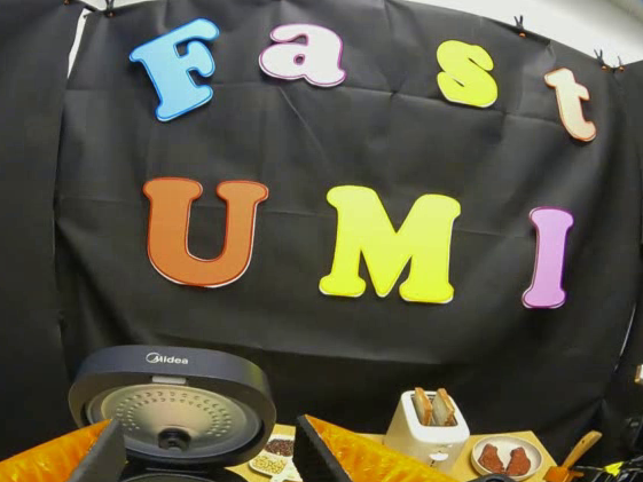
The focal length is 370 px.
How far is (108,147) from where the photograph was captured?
81.9 cm

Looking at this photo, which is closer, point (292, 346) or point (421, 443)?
point (421, 443)

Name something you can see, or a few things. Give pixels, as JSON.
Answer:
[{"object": "wooden spoon", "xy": [581, 448]}]

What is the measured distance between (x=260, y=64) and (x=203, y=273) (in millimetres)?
627

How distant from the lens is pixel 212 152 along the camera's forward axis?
0.855 meters

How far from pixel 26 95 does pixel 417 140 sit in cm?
99.1

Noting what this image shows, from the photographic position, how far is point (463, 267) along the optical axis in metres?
0.863

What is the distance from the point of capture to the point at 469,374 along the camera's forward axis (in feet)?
2.795

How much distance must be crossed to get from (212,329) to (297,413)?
1.095ft

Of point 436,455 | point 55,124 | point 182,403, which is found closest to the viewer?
point 182,403

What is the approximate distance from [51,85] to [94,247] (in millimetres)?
542

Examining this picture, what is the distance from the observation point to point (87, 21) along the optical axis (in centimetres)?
77.7

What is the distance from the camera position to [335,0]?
0.823 m

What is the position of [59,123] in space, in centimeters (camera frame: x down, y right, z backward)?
(-38.7, -67.2, -75.0)

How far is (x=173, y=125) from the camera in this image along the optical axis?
2.787 feet

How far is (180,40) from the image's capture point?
819mm

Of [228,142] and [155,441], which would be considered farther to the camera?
[228,142]

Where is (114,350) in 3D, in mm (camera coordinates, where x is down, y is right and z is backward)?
(112, -180, -273)
